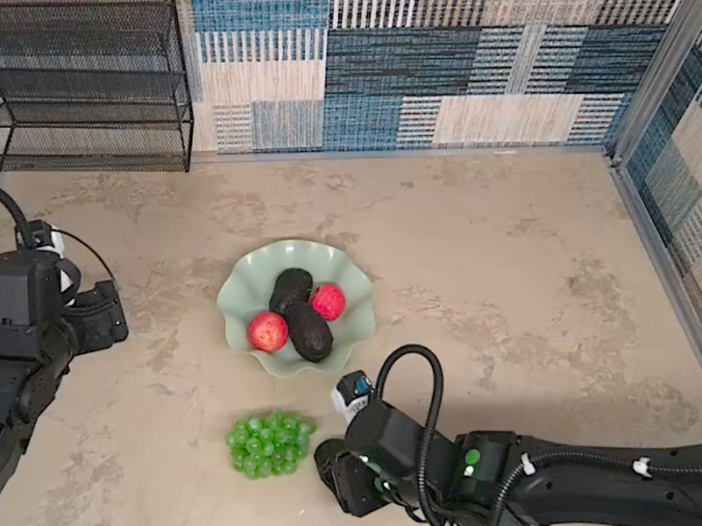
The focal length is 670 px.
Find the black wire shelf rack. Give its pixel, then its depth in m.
(85, 70), 1.123 m
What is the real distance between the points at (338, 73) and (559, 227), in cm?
45.8
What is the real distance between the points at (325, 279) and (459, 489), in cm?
45.9
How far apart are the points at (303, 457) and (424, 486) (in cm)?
25.0
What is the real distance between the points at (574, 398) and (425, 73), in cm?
57.2
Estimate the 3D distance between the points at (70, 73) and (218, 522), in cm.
74.5
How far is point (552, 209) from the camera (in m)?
1.15
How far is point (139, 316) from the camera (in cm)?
102.6
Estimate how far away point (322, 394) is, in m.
0.94
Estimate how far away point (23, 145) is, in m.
1.23
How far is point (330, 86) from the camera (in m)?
1.16
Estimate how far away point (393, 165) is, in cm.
123.7
